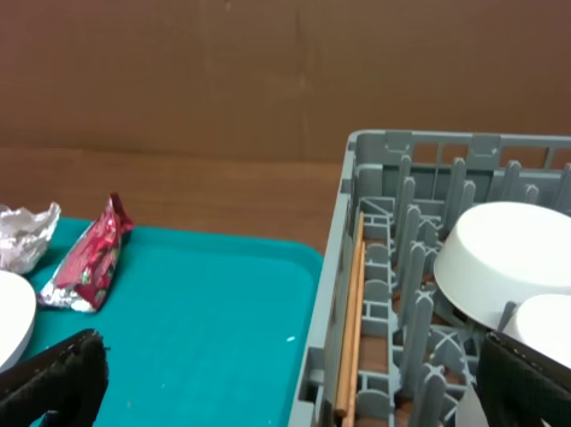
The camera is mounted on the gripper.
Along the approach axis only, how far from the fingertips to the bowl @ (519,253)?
6.0 inches
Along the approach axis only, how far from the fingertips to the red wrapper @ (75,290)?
7.9 inches
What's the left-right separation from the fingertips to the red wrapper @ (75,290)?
Left by 7.3 inches
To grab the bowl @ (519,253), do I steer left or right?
Right
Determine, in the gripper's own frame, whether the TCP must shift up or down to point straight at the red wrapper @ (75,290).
Down
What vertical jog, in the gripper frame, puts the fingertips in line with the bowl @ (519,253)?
Down by 2.5 inches
